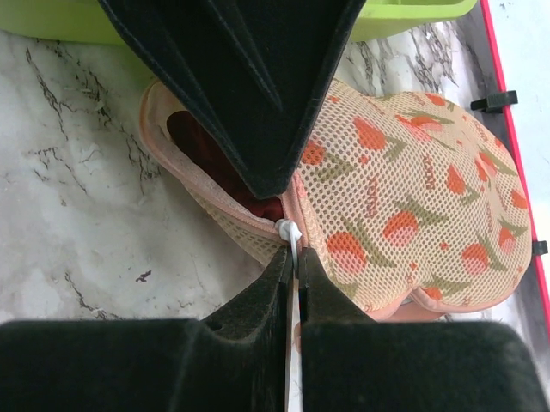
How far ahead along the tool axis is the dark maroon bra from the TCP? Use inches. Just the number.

1.6

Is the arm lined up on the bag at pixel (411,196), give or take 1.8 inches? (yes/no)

no

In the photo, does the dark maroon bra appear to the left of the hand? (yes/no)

yes

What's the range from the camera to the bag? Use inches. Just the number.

8.3

